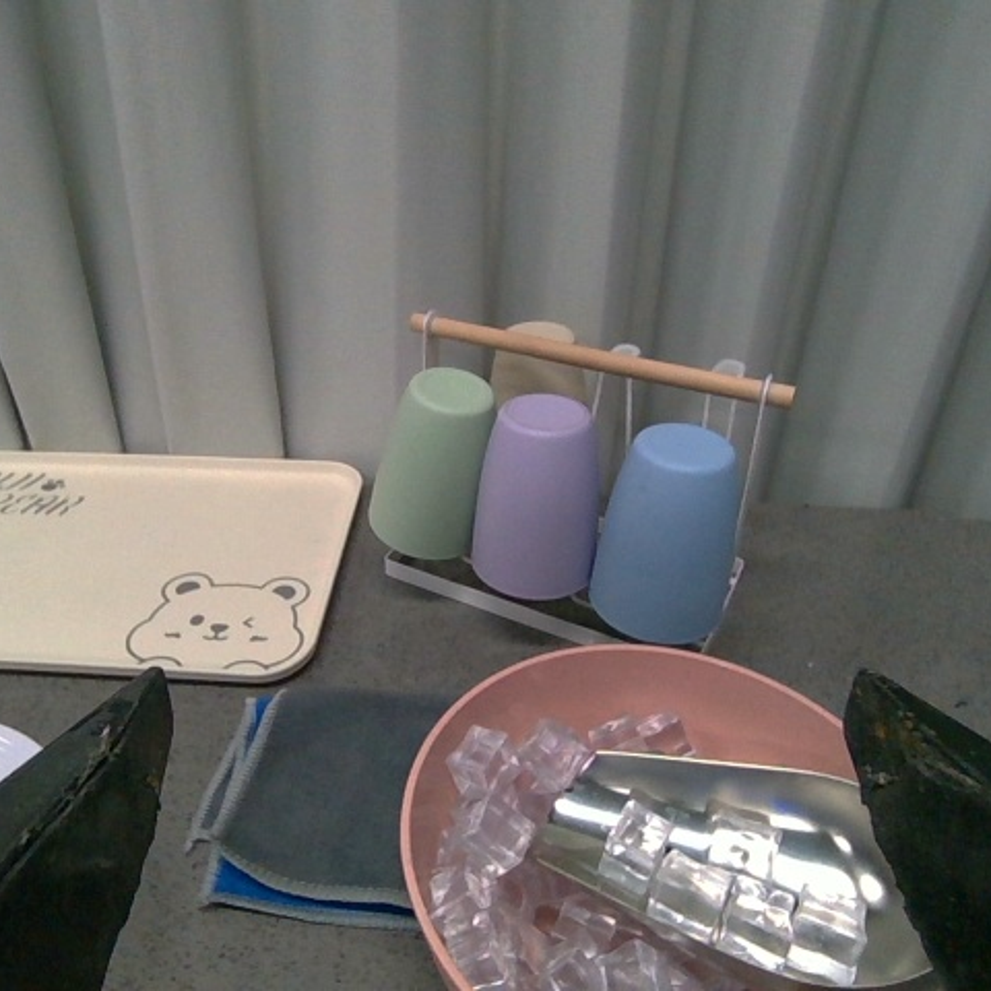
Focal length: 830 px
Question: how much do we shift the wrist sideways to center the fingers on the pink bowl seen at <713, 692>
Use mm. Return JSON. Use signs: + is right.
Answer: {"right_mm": 124}

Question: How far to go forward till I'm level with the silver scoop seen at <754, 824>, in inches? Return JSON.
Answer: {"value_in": 5.2}

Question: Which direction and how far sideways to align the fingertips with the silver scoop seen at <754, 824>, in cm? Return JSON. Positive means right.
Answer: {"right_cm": 11.6}

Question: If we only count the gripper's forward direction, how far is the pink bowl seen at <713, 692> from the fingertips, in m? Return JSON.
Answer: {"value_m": 0.208}

